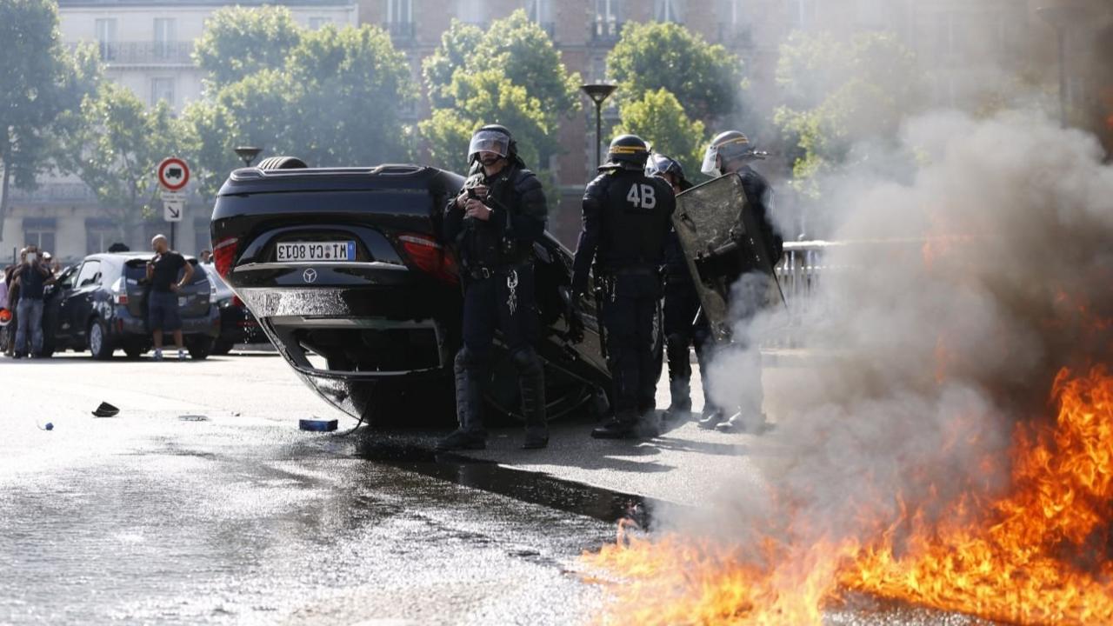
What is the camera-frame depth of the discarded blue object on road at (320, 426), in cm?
1018.8
